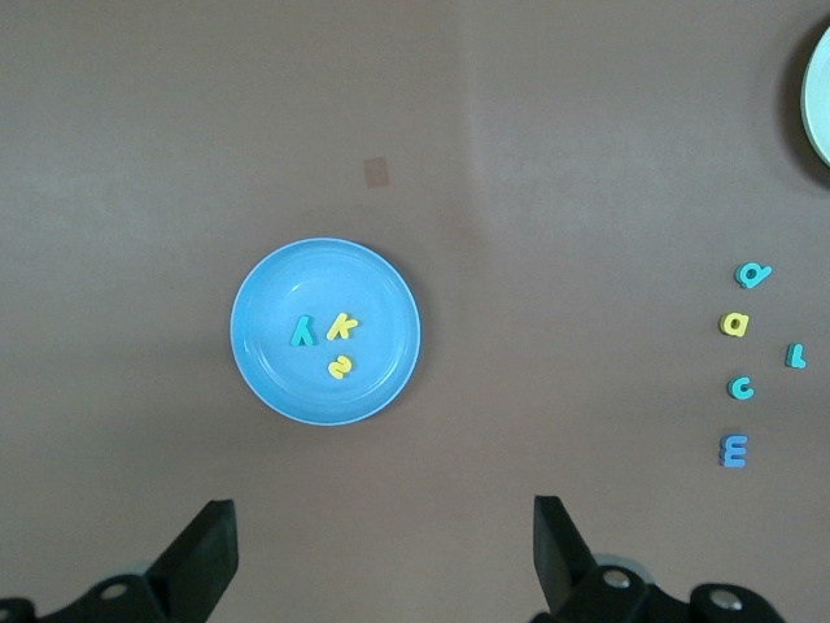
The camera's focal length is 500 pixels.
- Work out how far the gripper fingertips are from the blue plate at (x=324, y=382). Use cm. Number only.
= 39
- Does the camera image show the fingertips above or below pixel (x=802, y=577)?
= above
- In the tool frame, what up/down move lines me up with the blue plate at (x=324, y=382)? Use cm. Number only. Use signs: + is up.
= -4
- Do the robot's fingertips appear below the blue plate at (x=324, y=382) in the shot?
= yes
